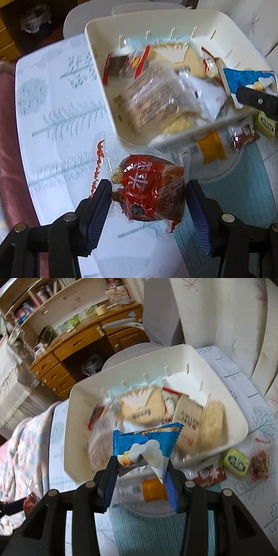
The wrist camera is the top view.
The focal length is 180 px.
[request] Estimate the red-wrapped snack near <150, 192>'s real width, not how big it looks in the image. Answer in centimetres.
[reply] 4.2 cm
[request] How much distance separates the camera from the patterned tablecloth near <56, 117>, in centimetres?
[reply] 29.1 cm
[request] Need the farther of the red-wrapped snack near <150, 192> and the blue packet near <248, 79> from the camera.
[reply] the blue packet
